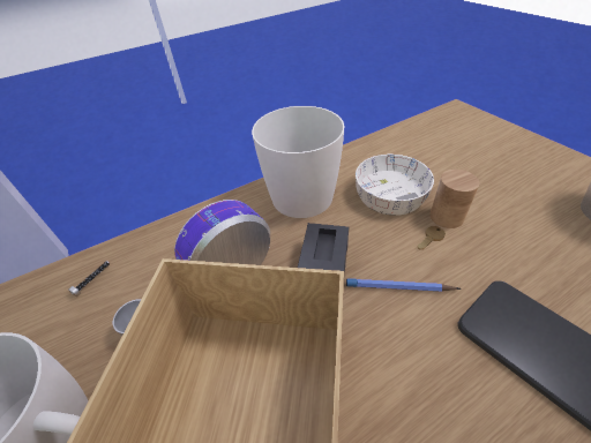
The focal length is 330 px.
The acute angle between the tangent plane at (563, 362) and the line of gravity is 90°.
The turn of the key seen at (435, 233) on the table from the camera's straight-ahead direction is 43°.
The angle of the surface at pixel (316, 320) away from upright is 0°.
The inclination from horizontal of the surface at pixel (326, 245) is 0°.
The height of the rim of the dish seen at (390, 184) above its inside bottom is 22 mm.
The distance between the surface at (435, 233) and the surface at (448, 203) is 35 mm.
